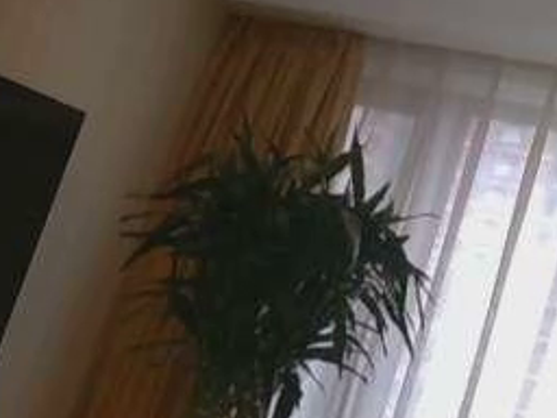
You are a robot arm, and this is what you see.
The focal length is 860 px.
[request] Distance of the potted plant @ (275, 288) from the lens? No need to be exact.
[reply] about 1.93 m
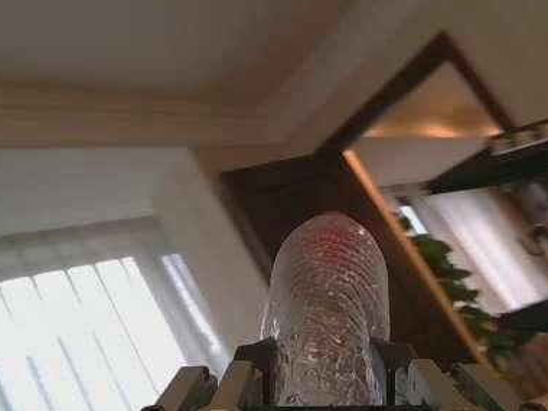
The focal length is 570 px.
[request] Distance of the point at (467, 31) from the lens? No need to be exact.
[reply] about 2.36 m
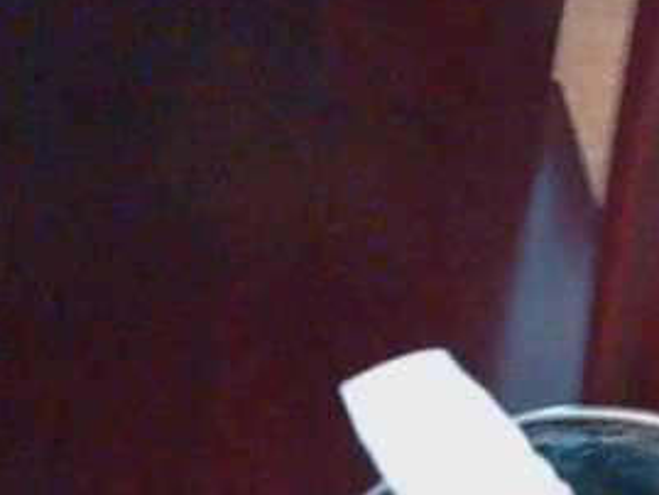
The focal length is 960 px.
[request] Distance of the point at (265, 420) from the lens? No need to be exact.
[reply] about 0.61 m
